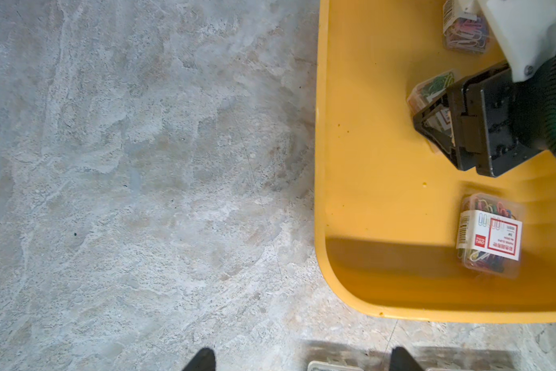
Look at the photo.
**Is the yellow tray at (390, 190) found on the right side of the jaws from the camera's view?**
yes

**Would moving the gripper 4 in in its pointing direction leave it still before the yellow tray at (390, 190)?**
yes

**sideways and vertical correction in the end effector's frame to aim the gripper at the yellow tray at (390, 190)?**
right: 3.6 in / down: 1.0 in

